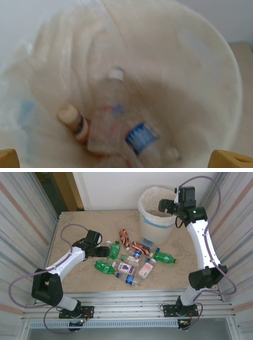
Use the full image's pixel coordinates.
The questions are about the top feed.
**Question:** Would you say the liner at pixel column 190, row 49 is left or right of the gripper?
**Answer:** right

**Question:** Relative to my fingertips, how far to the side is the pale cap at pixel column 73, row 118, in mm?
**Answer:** 73 left

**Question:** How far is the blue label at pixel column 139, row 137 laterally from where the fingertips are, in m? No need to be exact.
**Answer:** 0.05 right

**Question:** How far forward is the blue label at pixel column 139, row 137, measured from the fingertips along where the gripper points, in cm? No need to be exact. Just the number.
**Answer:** 21

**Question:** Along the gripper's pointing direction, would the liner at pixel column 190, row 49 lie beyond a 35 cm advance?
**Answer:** No

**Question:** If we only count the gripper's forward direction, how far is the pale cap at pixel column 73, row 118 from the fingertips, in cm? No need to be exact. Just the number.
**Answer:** 21

